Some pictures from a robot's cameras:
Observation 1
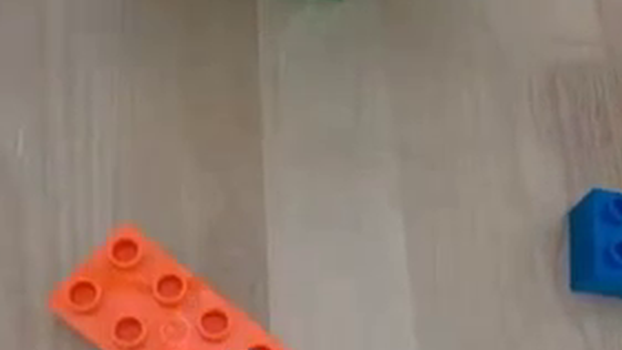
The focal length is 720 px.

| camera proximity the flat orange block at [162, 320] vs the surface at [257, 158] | the flat orange block at [162, 320] |
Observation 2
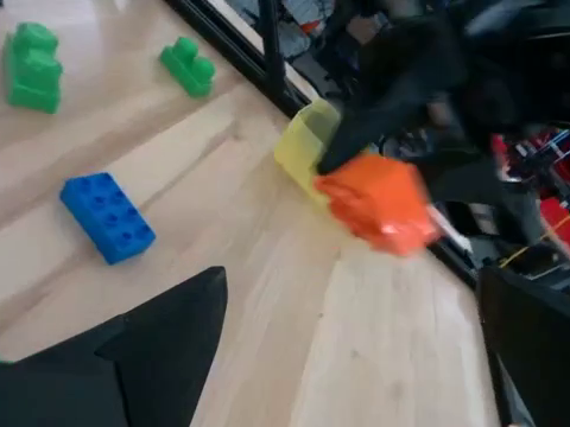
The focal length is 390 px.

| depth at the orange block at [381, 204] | 14.1 cm |
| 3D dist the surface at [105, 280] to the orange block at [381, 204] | 20.2 cm |
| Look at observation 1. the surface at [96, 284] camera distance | 19.6 cm |
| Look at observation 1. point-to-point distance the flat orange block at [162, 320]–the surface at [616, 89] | 19.4 cm |
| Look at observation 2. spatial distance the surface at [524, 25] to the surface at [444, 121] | 5.8 cm |
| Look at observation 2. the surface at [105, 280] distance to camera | 26.3 cm |
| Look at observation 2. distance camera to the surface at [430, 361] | 44.5 cm |
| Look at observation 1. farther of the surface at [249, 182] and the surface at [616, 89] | the surface at [616, 89] |
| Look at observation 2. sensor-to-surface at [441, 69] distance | 17.2 cm |
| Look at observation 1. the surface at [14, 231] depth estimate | 22.2 cm |
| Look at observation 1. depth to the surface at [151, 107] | 24.6 cm |
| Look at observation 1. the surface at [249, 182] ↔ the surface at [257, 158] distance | 0.9 cm |
